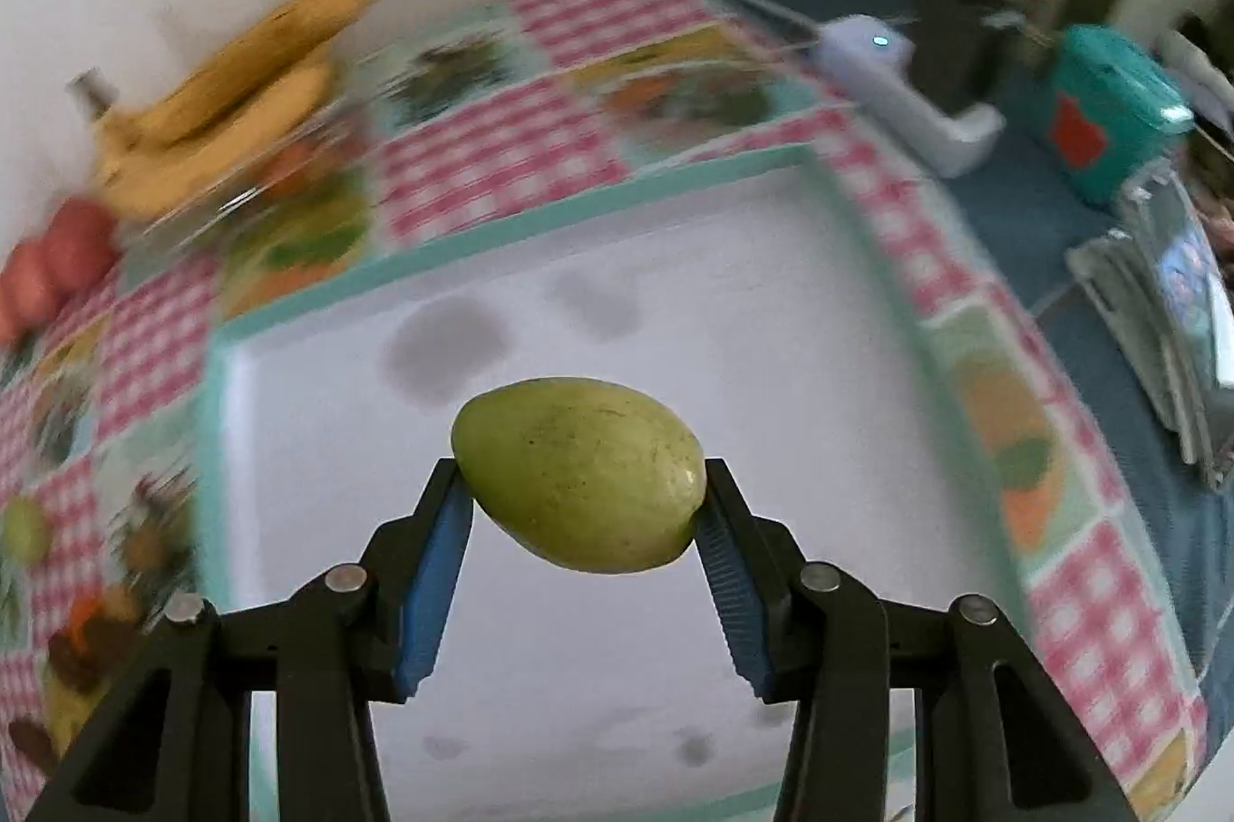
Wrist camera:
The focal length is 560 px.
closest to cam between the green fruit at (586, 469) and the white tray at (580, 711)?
the green fruit
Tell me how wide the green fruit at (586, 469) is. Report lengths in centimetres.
4.3 cm
